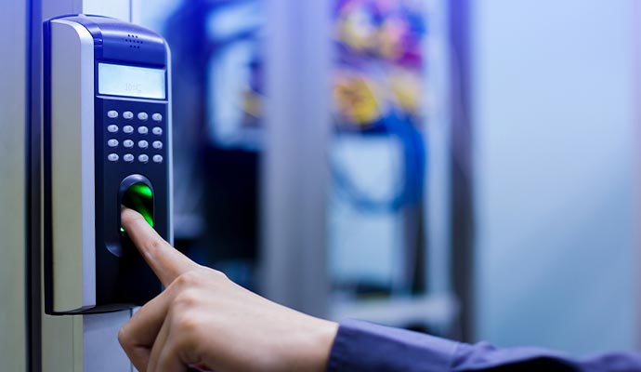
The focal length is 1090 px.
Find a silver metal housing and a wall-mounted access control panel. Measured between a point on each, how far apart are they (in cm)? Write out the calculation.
Silver metal housing: pixel (72, 167), depth ≈ 66.1 cm
Wall-mounted access control panel: pixel (104, 160), depth ≈ 67.0 cm
Difference in the image plane ≈ 1.8 cm
Depth difference = 67.0 - 66.1 = 0.9 cm
Total distance = √(difference in the image plane² + depth difference²) = √(1.8² + 0.9²) = 2.0 cm
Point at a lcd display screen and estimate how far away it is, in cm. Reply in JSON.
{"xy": [131, 81], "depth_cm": 68.6}
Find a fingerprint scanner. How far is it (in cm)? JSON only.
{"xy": [139, 201], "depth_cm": 69.1}
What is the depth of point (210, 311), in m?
0.637
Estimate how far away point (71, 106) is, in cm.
65.9
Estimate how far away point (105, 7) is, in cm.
70.6
